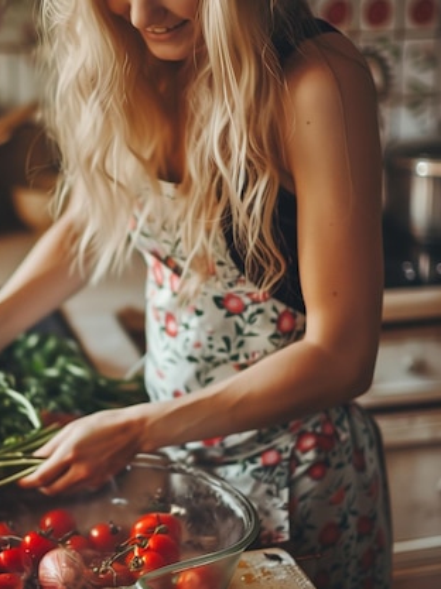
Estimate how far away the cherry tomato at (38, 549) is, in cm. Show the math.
Edge pixels: (30, 560), (52, 540)
True span ≈ 2.7 cm
Span in the image = √((52 - 30)² + (560 - 540)²) = 30 px
Focal length ≈ 1020 px
Depth = focal length × true span / span in the image = 1020 × 2.7 / 30 = 91.8 cm
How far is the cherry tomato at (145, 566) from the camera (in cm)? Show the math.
Edge pixels: (129, 570), (163, 555)
True span ≈ 3.2 cm
Span in the image = √((163 - 129)² + (570 - 555)²) = 37 px
Depth = focal length × true span / span in the image = 1020 × 3.2 / 37 = 88.2 cm
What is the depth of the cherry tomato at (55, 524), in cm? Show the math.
Edge pixels: (39, 524), (75, 524)
True span ≈ 3.5 cm
Span in the image = 75 - 39 = 36 px
Depth = focal length × true span / span in the image = 1020 × 3.5 / 36 = 99.2 cm
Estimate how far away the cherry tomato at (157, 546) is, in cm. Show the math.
Edge pixels: (139, 548), (179, 548)
True span ≈ 3.5 cm
Span in the image = 179 - 139 = 40 px
Depth = focal length × true span / span in the image = 1020 × 3.5 / 40 = 89.2 cm
